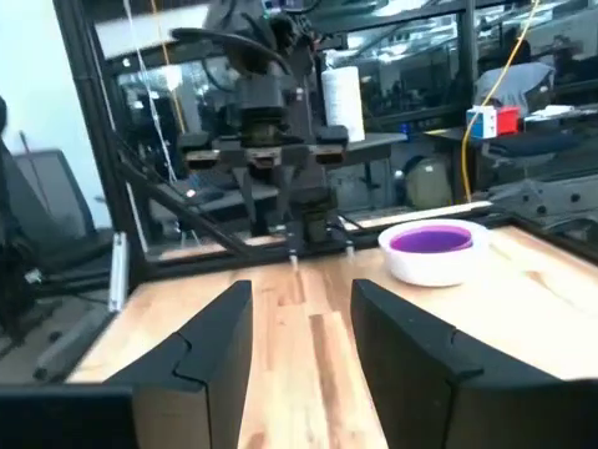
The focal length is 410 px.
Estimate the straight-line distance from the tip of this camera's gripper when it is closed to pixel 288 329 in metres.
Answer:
0.453

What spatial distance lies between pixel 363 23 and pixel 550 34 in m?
1.368

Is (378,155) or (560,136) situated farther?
(560,136)

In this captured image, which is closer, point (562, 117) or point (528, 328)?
point (528, 328)

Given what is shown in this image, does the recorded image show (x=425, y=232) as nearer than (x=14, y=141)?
Yes

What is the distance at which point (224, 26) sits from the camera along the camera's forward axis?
40.3 cm

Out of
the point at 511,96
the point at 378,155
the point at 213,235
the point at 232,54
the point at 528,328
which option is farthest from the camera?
the point at 511,96

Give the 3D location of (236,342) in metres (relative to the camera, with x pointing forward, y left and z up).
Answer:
(0.075, 0.012, -0.022)

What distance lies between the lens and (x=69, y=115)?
237.2cm

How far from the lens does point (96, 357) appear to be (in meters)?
0.539

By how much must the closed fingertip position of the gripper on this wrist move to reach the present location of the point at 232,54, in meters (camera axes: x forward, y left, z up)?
(0.297, 0.070, 0.192)

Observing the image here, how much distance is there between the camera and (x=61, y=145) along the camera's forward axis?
2.383 meters

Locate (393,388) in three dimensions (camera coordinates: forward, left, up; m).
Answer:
(0.081, -0.018, -0.032)

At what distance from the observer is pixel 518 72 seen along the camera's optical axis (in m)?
2.832

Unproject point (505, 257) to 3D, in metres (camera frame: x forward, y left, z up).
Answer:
(0.670, -0.327, -0.053)

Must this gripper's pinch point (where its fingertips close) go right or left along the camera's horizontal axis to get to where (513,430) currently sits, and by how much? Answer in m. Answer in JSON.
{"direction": "right", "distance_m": 0.023}

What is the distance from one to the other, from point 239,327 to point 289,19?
0.456 m

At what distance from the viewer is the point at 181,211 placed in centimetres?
75.7

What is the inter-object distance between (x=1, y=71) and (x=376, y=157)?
2281 millimetres

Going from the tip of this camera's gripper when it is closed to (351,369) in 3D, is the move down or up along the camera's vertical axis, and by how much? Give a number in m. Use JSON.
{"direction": "down", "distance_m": 0.140}

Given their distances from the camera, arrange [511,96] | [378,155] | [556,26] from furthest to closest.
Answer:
[556,26], [511,96], [378,155]

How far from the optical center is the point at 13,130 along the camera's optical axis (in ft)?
7.514

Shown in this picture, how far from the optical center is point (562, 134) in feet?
8.524

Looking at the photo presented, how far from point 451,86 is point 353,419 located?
11.348 feet

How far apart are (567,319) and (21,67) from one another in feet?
9.224

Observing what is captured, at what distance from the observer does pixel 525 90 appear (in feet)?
9.284

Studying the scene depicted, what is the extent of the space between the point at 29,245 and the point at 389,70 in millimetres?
3070
